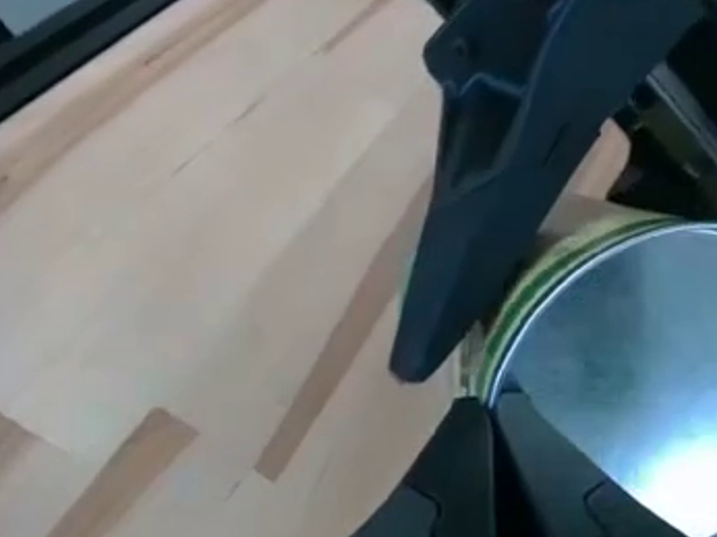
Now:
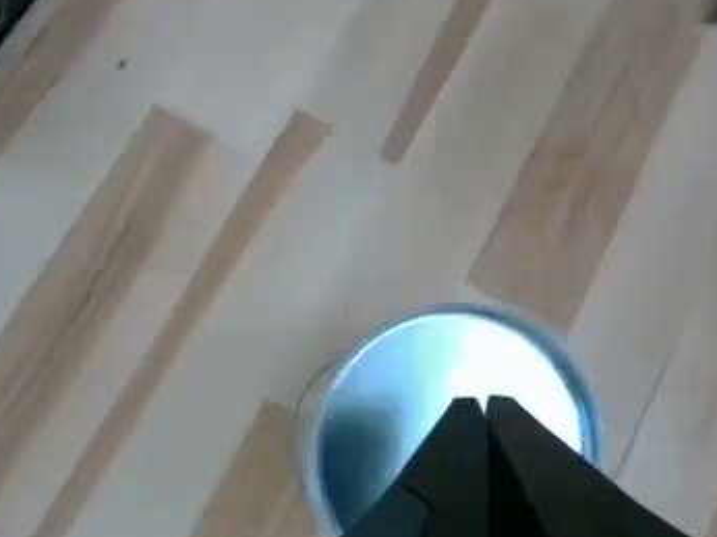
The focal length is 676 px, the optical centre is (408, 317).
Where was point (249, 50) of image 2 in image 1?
[109, 325]
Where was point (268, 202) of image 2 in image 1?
[104, 521]
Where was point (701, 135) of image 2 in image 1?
hidden
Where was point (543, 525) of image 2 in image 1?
on the gripper
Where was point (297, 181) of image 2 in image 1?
[148, 493]
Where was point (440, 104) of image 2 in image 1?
[336, 399]
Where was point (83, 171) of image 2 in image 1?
out of view
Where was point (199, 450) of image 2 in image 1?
out of view
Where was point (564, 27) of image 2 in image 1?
hidden
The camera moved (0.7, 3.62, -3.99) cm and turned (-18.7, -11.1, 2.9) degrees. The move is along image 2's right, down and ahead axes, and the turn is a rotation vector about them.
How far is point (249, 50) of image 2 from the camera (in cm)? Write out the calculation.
Match in image 1: (109, 325)
Lens distortion: small
Corrected for the turn = (109, 325) rotated by (18.7, 11.1, -2.9) degrees = (241, 115)
Disparity in y = 115 - 50 = 65 px
Pixels from centre = 115 - 317 = -202 px
Depth = (focal length * move down - pixels from centre * move ahead) / disparity = (676 * 3.62 - (-202) * (-3.99)) / 65 = (2447.12 - 805.98) / 65 = 1641.14 / 65 = 25.2 cm
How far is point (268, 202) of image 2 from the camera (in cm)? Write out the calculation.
Match in image 1: (104, 521)
Lens distortion: small
Corrected for the turn = (104, 521) rotated by (18.7, 11.1, -2.9) degrees = (265, 299)
Disparity in y = 299 - 202 = 97 px
Pixels from centre = 299 - 317 = -18 px
Depth = (focal length * move down - pixels from centre * move ahead) / disparity = (676 * 3.62 - (-18) * (-3.99)) / 97 = (2447.12 - 71.82) / 97 = 2375.3 / 97 = 24.5 cm
